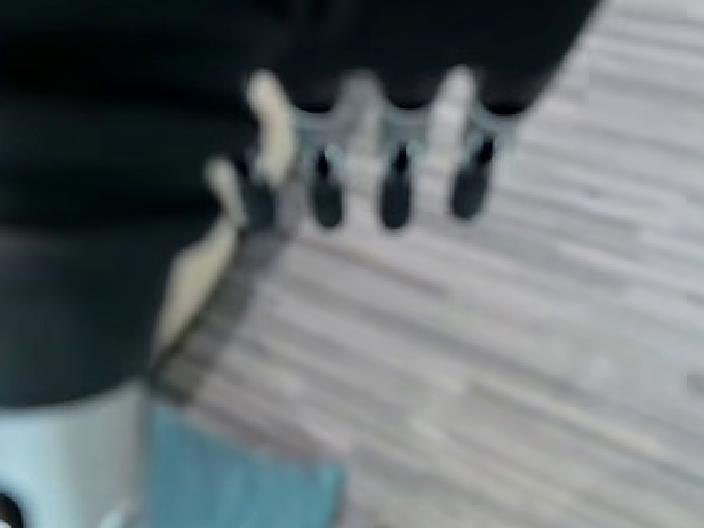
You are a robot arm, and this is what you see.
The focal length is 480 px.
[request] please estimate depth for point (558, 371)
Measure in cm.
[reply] 59cm.
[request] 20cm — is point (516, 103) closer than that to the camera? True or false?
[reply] True.
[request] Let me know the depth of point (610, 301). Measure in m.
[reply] 0.62m.
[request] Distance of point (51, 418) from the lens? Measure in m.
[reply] 0.07m.
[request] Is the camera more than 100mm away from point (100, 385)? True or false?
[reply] False.
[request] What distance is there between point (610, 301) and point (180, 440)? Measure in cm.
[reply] 54cm.
